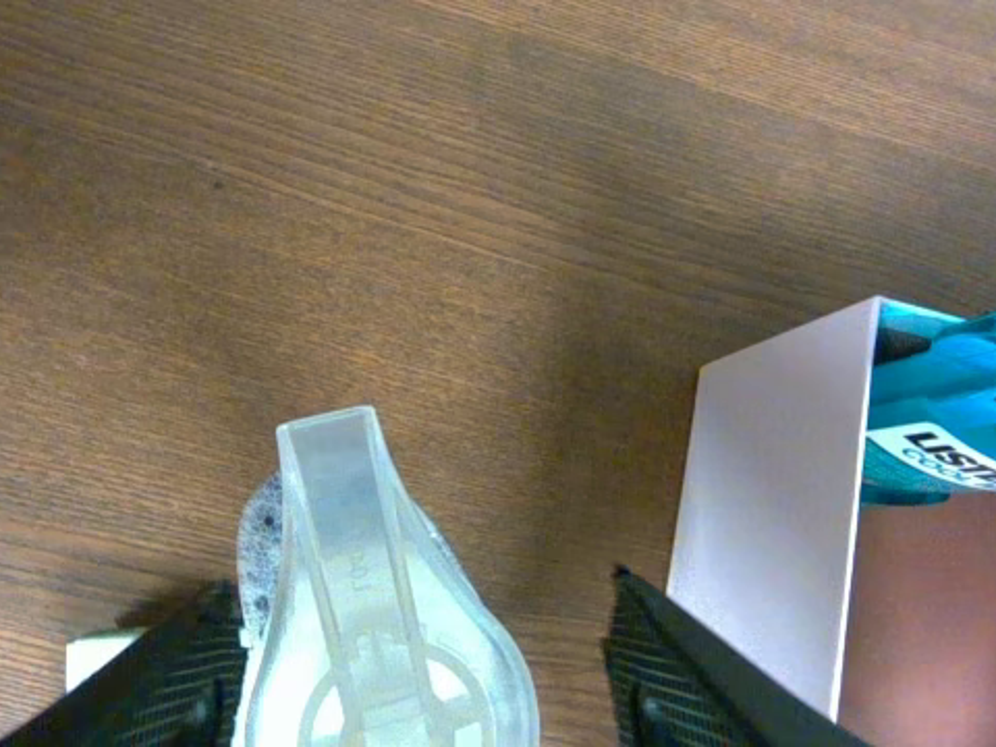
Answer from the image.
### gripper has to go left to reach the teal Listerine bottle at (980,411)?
No.

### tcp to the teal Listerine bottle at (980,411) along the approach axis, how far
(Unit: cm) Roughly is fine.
Roughly 6 cm ahead of the tips.

